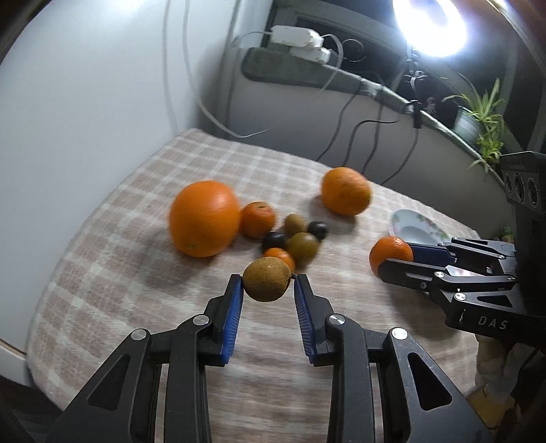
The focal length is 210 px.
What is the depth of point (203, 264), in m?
0.18
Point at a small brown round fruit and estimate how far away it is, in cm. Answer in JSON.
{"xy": [266, 279], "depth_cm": 10.8}
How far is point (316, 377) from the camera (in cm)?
12.7
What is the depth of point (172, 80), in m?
0.25
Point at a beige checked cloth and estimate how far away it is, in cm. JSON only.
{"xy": [122, 277], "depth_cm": 14.6}
